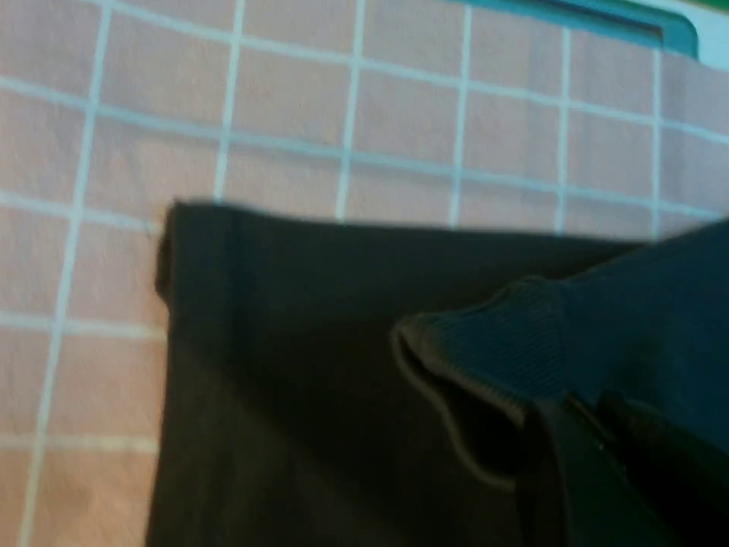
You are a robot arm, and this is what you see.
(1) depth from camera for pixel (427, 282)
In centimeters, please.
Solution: 25.7 cm.
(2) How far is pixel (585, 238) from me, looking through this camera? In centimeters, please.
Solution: 28.3 cm.
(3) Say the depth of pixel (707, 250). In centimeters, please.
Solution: 29.2 cm.
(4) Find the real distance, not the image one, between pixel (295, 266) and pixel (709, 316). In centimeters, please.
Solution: 17.1 cm.
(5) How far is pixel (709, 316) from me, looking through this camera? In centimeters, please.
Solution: 28.7 cm.
